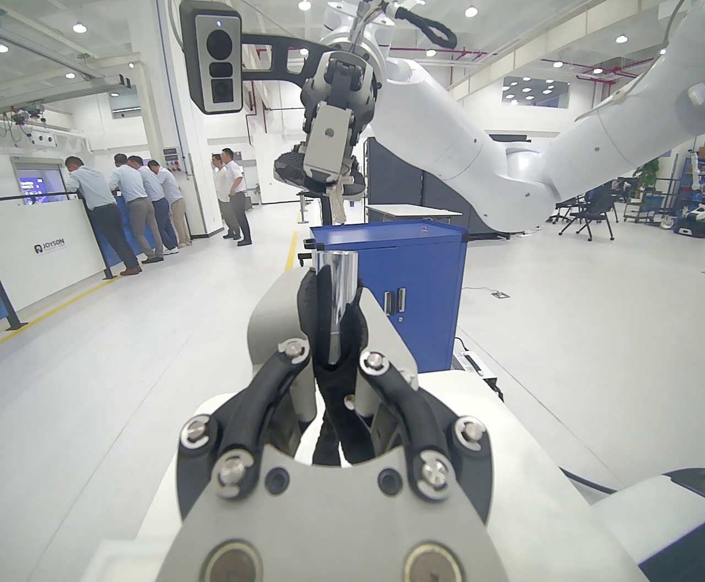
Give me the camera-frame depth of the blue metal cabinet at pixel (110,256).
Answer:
Maybe 3.556m.
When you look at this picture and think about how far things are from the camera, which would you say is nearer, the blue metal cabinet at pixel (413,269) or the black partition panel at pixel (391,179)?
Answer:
It looks like the blue metal cabinet is nearer.
